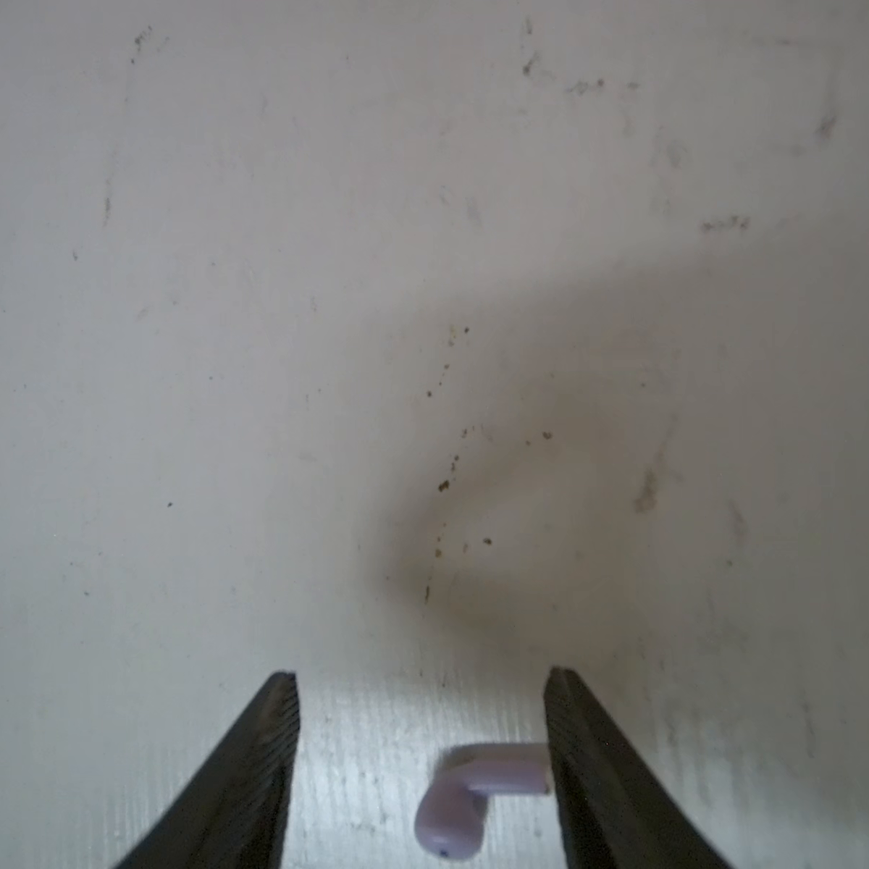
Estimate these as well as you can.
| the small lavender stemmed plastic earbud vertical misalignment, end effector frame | 4 cm down |
